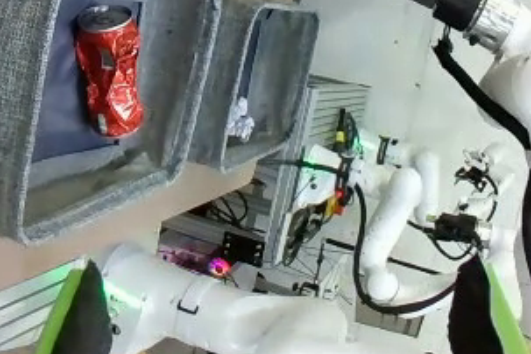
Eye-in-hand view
Prompt: narrower than 80 millimetres, the red can located at (x=107, y=41)? (Y/N)
Response: Y

Prompt: What is the true length of the red can located at (x=107, y=41), not its size in pixels?
Response: 130 millimetres

Prompt: Tell me the distance from the viewpoint to the red can located at (x=107, y=41).
Response: 554 millimetres

